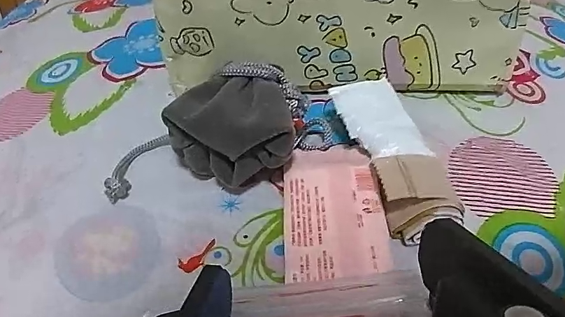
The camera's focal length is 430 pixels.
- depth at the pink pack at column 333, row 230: 15.7 centimetres.
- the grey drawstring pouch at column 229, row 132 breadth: 6.0 centimetres.
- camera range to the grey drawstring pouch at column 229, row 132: 16.5 centimetres.
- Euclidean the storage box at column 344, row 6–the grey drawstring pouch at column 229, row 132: 8.6 centimetres.
